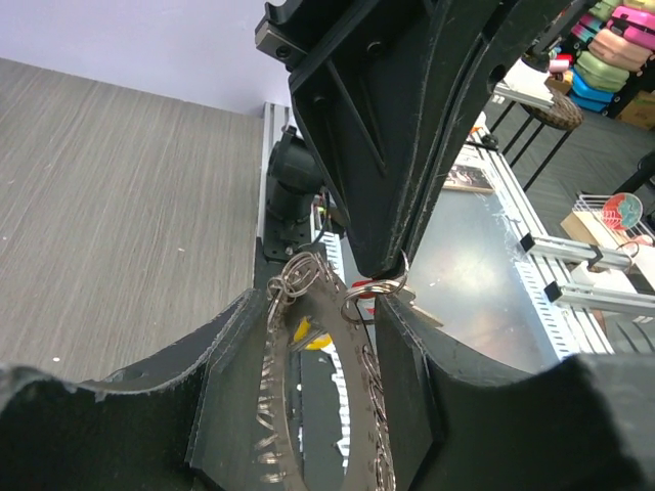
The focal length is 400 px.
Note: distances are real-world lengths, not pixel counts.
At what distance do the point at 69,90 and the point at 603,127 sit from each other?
15.869ft

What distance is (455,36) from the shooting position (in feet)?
0.389

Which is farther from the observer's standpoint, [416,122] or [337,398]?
[337,398]

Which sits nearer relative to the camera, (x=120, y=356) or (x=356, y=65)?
(x=356, y=65)

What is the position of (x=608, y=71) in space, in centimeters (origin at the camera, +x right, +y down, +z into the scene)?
(276.9, -174.7, 392.6)

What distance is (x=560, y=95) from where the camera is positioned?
165.0 cm

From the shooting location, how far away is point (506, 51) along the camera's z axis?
0.131 m

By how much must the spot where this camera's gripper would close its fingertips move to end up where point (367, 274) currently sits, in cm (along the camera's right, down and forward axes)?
(1.7, -0.9, -0.7)

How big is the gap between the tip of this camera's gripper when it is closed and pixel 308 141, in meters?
0.061

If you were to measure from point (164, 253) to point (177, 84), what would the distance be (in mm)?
397

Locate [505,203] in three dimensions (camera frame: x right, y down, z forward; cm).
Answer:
(37.2, -9.4, 84.3)

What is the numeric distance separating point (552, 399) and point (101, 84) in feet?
2.712

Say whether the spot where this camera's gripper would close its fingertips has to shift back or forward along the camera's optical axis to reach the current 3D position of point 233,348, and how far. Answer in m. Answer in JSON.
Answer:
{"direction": "back", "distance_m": 0.056}

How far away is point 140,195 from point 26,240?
14.6 centimetres

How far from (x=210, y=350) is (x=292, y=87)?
11.2 cm

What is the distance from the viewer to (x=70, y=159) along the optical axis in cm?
55.9

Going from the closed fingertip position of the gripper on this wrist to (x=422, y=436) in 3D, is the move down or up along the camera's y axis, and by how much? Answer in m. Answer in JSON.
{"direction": "down", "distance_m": 0.018}

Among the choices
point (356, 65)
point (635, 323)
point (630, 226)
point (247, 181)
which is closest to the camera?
point (356, 65)

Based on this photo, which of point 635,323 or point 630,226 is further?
point 630,226

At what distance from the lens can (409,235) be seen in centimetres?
13.9

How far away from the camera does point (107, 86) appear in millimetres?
690

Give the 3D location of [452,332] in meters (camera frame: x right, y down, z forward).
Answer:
(0.177, 0.121, 0.569)

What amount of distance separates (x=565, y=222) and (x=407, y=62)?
2.762m

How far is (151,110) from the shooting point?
2.244 feet

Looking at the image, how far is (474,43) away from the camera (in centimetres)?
12.4

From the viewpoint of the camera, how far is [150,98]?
0.704 meters

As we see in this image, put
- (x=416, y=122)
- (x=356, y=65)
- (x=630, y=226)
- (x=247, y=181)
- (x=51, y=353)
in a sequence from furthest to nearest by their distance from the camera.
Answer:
1. (x=630, y=226)
2. (x=247, y=181)
3. (x=51, y=353)
4. (x=356, y=65)
5. (x=416, y=122)
